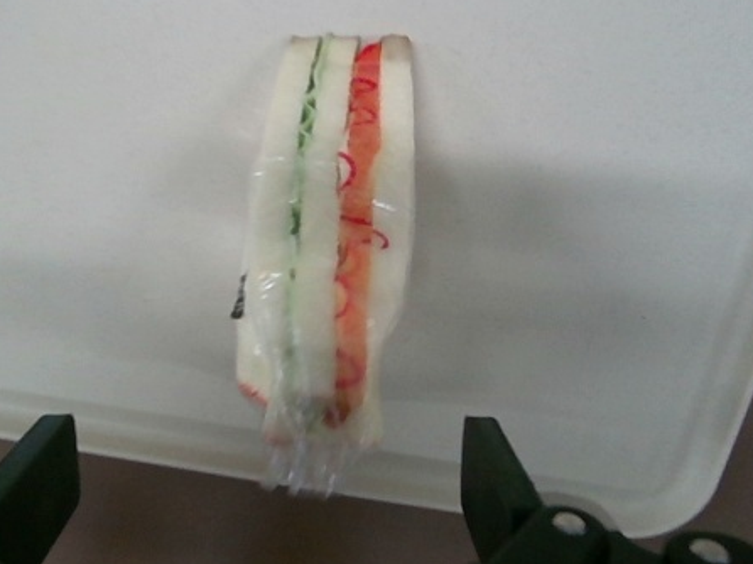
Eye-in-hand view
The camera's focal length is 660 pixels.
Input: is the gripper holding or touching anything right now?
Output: no, its dark jaws are open and not holding anything.
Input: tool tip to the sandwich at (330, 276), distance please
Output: 51 mm
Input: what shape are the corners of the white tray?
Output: the corner you can see is rounded.
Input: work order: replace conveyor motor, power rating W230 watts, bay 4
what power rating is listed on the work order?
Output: W230 watts
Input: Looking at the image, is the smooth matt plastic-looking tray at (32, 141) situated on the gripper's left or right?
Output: left
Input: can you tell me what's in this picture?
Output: a wrapped sandwich with green and orange-red fillings lies on a white tray, with two dark gripper jaws at the bottom edge.
